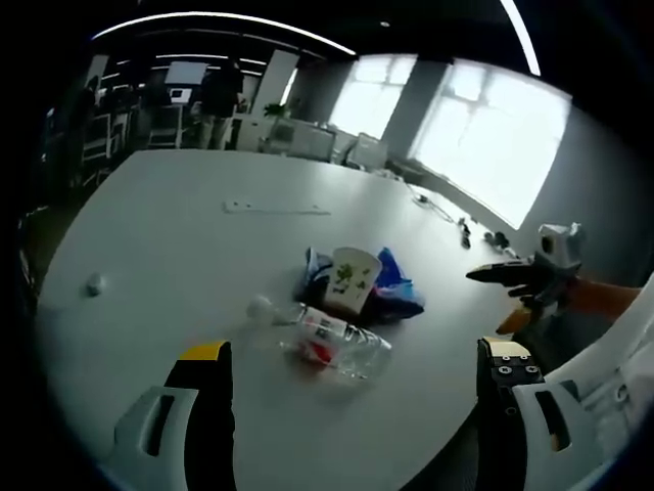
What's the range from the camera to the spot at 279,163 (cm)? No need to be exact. around 87 cm
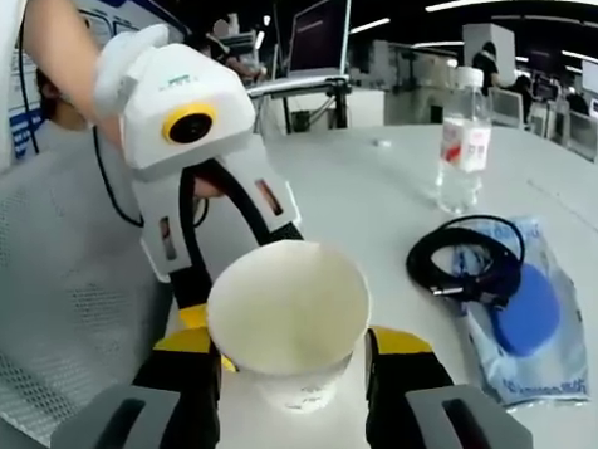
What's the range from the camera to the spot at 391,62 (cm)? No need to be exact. around 400 cm
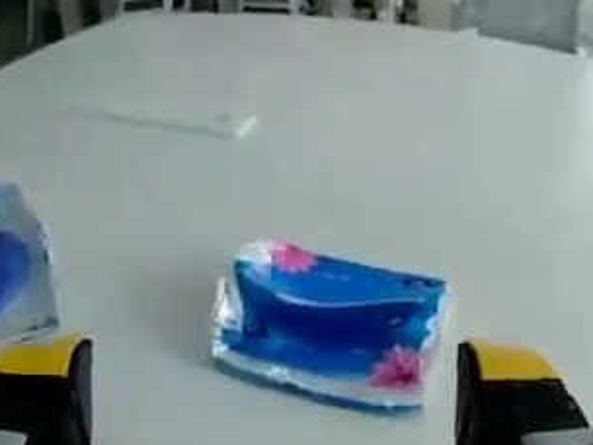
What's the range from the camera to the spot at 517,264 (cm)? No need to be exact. around 30 cm
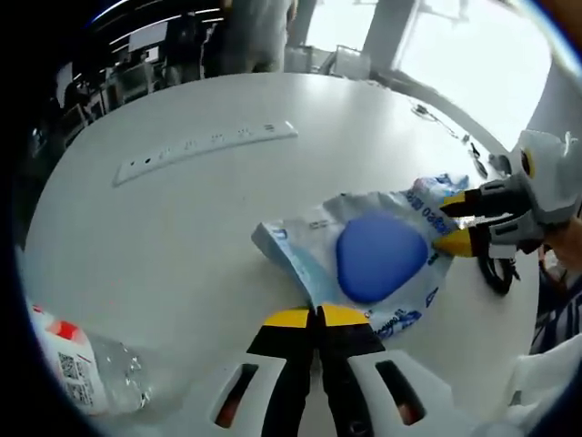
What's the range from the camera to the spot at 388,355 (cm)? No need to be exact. around 5 cm
